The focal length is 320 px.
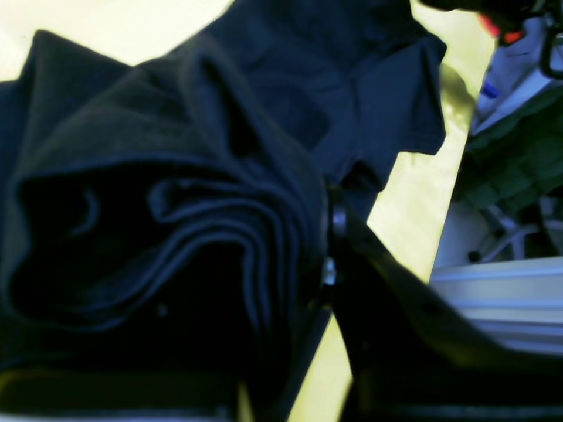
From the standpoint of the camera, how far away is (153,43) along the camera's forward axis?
0.202m

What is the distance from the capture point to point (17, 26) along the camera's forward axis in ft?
0.533

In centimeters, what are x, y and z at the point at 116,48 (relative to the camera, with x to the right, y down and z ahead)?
(-9.5, -9.4, 18.9)

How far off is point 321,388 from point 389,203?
170mm

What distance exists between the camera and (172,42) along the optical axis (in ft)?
0.684

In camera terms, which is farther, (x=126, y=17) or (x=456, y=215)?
(x=456, y=215)

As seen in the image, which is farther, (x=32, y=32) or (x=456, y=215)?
(x=456, y=215)

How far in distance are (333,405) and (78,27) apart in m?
0.271

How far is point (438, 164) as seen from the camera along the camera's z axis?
36.5 centimetres

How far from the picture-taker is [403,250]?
290 millimetres

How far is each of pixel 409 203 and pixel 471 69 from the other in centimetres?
32.0

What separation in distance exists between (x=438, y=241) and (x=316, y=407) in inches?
8.36

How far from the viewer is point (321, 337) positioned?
207 millimetres

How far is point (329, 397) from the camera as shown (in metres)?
0.203

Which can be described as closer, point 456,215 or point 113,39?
point 113,39

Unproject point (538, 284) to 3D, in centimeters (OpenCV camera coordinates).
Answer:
(21.8, 6.2, 25.7)

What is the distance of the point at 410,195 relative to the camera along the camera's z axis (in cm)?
31.9

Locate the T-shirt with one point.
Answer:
[166, 234]
